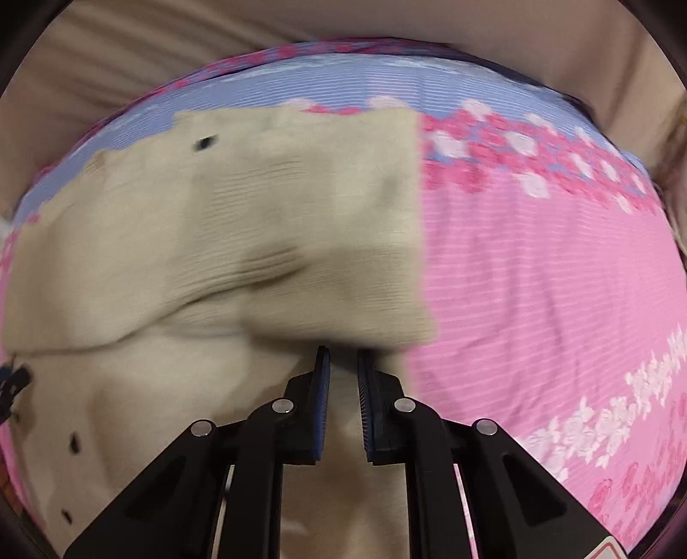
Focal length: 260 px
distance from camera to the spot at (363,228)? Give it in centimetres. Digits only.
13.1
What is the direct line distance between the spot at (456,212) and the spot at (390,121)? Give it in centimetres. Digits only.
8.1
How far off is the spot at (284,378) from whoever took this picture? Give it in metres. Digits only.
0.121
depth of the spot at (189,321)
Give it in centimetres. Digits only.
12.1
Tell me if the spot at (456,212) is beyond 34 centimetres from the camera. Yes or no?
No
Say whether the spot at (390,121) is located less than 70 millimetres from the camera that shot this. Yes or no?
No
